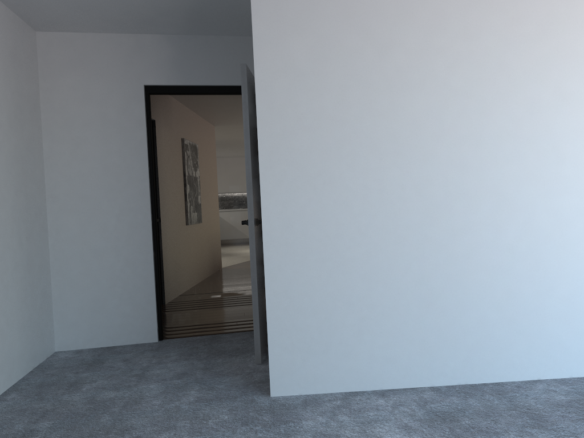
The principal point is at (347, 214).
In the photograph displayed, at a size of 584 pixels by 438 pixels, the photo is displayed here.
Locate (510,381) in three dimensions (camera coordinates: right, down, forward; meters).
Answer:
(0.94, 0.96, 2.89)

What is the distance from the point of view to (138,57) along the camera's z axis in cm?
404

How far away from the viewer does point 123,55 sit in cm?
402

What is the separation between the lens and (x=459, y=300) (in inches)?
113

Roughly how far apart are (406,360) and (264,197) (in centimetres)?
122

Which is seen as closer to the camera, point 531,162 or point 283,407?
point 283,407

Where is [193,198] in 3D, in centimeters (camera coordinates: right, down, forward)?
(-216, -22, 702)

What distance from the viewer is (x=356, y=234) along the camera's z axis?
2825mm

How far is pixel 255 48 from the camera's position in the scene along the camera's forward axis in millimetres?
2774

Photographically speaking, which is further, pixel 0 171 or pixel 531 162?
pixel 0 171

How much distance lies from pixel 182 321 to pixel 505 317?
3165 millimetres

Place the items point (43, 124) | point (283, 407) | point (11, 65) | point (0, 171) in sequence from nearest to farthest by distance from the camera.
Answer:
point (283, 407), point (0, 171), point (11, 65), point (43, 124)

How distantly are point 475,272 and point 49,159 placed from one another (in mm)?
3317

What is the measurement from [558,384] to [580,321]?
0.38 m

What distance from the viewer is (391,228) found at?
9.30 ft

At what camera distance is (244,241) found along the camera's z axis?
47.1 feet

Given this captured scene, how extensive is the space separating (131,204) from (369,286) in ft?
7.48

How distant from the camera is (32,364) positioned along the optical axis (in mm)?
3522

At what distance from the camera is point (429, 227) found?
2.85 meters

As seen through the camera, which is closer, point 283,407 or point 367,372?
point 283,407

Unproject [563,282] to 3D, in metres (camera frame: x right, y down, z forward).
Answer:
(1.25, 0.40, 2.89)

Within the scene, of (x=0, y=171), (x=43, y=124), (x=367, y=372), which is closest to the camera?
(x=367, y=372)

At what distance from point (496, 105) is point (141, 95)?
280cm
